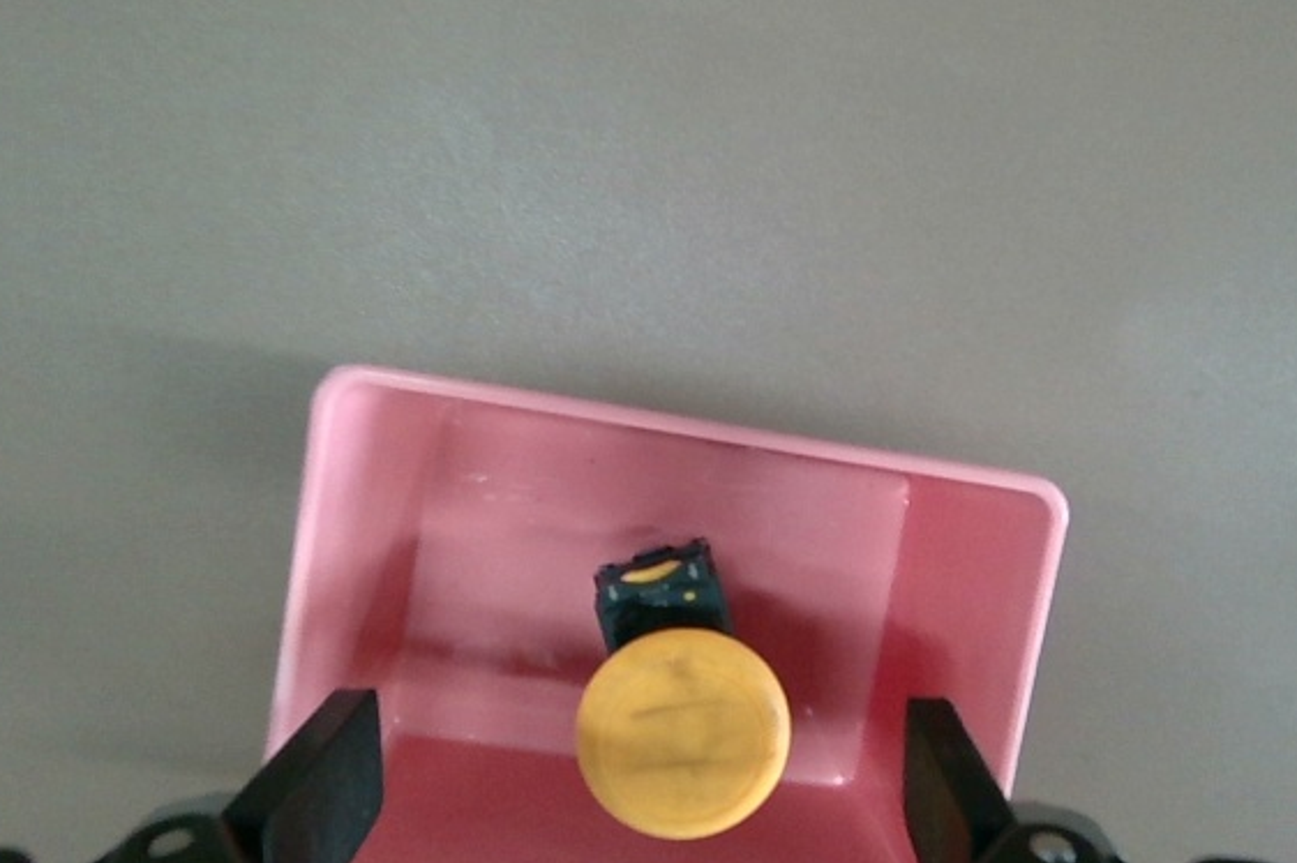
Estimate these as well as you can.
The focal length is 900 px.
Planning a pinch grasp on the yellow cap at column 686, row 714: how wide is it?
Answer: 3.8 centimeters
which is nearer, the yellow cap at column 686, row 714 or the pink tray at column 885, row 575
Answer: the yellow cap
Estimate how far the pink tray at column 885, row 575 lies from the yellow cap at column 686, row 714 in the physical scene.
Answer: 10.1 centimeters
